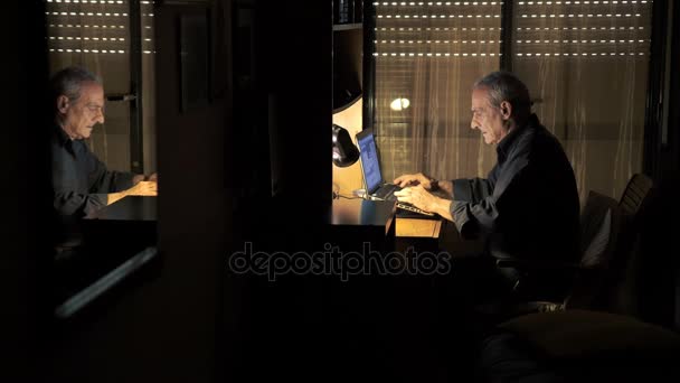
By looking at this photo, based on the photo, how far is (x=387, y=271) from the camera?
10.3 ft

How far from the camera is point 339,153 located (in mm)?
4395

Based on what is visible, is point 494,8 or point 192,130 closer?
point 192,130

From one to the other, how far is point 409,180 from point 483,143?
1075 mm

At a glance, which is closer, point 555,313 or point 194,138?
point 194,138

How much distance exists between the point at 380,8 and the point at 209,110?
126 inches

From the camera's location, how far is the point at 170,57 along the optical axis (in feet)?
7.47

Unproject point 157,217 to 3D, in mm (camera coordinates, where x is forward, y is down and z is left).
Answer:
(2227, 61, 425)

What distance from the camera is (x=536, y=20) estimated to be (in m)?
5.72

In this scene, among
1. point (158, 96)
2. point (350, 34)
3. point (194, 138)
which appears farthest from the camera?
point (350, 34)

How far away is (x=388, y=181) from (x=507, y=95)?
1604 mm

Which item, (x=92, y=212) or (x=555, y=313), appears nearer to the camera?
(x=92, y=212)

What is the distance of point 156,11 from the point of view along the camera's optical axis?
84.3 inches

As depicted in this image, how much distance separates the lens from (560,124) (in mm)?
5766

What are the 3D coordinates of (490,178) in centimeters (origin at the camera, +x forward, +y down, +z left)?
(469, -6, -74)

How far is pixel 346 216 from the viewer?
125 inches

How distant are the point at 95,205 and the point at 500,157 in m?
2.91

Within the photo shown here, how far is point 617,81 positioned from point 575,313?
112 inches

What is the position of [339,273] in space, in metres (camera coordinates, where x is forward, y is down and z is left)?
(3.08, 0.26, 0.00)

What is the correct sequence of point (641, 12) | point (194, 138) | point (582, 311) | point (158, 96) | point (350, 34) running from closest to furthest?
point (158, 96) → point (194, 138) → point (582, 311) → point (350, 34) → point (641, 12)

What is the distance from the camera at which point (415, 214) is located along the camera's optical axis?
4469mm

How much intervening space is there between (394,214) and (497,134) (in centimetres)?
109

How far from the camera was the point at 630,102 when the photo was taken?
5.75 m
